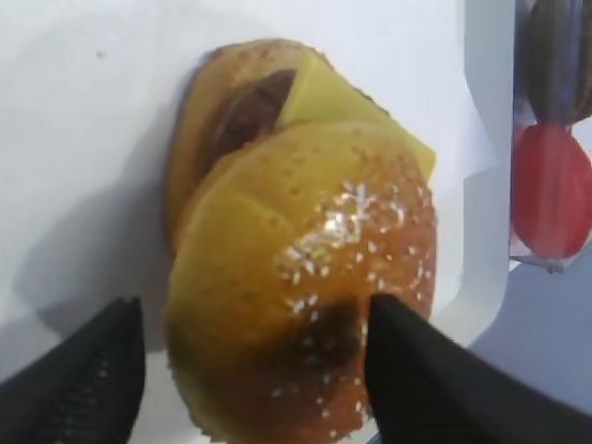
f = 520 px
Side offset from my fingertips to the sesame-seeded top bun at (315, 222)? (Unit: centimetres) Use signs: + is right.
1.3
